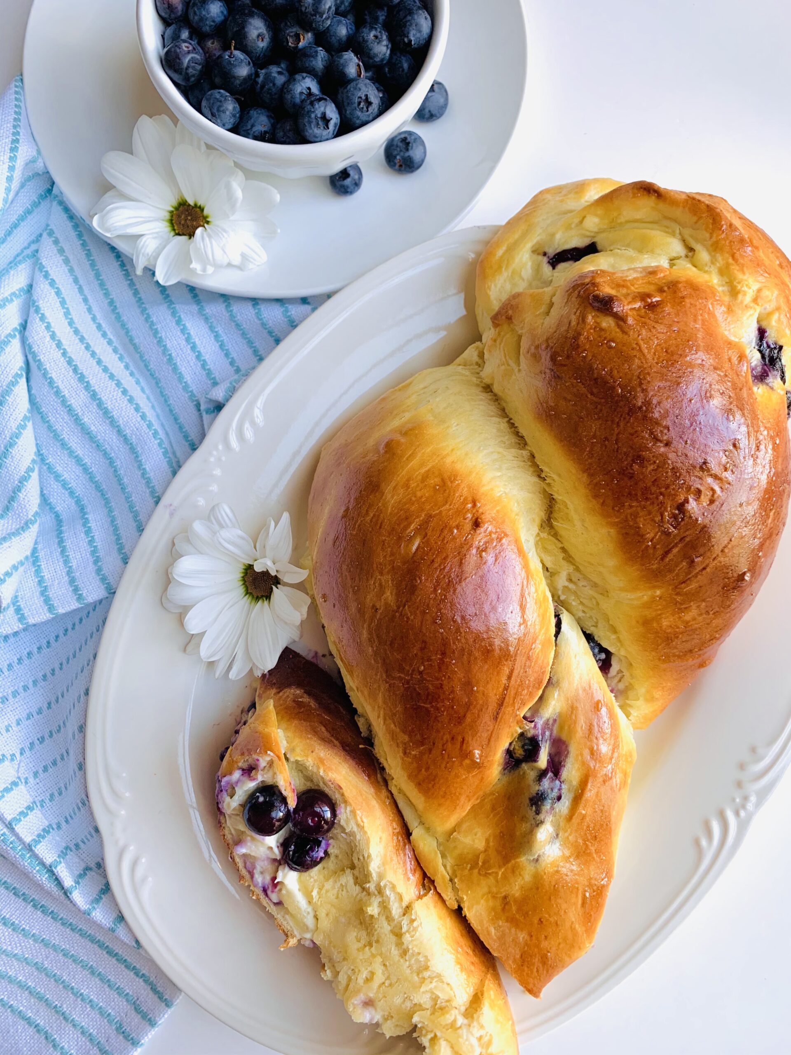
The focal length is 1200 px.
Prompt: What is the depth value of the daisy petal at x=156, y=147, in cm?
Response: 37.4 centimeters.

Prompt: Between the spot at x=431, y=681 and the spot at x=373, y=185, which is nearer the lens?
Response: The spot at x=431, y=681.

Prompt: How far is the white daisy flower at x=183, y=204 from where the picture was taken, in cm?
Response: 37.9 centimeters.

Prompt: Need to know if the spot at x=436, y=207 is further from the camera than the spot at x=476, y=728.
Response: Yes.

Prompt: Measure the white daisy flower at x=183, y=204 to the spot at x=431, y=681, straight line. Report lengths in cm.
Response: 17.0 centimeters.

